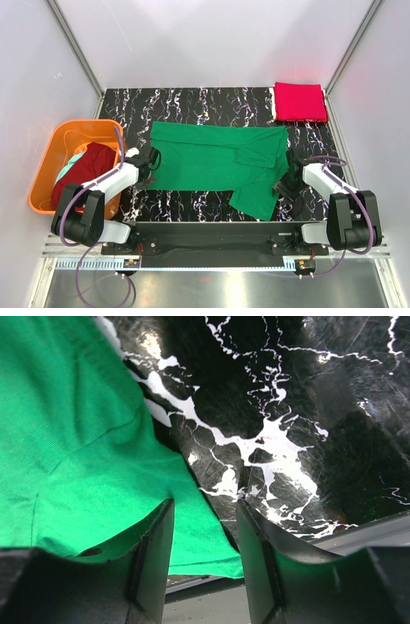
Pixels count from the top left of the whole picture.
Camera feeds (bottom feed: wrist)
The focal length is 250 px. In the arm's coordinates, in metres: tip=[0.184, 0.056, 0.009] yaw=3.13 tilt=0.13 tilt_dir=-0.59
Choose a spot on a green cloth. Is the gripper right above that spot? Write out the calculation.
Green cloth: pixel (96, 456)
Spot straight below the gripper: (205, 501)
Gap right in the picture ≈ -0.052 m
Gap up in the picture ≈ 0.038 m
Picture right, in the arm's axes = (cos(yaw), sin(yaw)) = (cos(3.13), sin(3.13)) = (-1.000, 0.012)
Picture up, in the arm's axes = (-sin(yaw), cos(yaw)) = (-0.012, -1.000)
Move = gap right × picture right + gap up × picture up = -0.052 × (-1.000, 0.012) + 0.038 × (-0.012, -1.000) = (0.052, -0.039) m
Goal = tip + move = (0.184, 0.056) + (0.052, -0.039) = (0.236, 0.017) m
Distance to move = √(0.052² + (-0.039)²) = 0.065 m
Lined up (within 0.02 m)? 0.065 ≥ 0.02, so no
